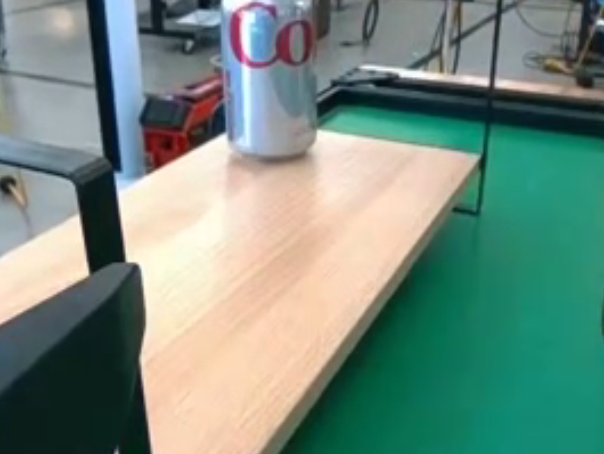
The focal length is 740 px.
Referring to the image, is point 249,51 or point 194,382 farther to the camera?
point 249,51

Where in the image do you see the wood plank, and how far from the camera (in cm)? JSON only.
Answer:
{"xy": [238, 265], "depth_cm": 39.7}

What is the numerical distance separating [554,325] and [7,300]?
29.0 cm

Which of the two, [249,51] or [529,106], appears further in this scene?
[529,106]

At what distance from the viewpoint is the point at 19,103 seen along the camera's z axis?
293.0 centimetres

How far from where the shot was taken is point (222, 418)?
0.29 meters

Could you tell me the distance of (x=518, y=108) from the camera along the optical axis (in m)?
0.72

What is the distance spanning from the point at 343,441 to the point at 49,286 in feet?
0.55

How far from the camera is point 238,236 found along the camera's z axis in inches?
16.80

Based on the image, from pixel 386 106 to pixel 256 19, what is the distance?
0.31 m

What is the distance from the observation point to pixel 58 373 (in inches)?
3.05

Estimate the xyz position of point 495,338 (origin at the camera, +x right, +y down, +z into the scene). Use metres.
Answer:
(0.105, 0.060, 0.405)

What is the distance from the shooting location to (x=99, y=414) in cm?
9.0

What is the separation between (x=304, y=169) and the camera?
514 mm

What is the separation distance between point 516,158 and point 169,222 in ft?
1.10

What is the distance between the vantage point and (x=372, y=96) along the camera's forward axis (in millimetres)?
773

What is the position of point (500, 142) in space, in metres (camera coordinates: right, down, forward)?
(0.183, -0.078, 0.675)

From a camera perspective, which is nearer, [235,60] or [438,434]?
[438,434]
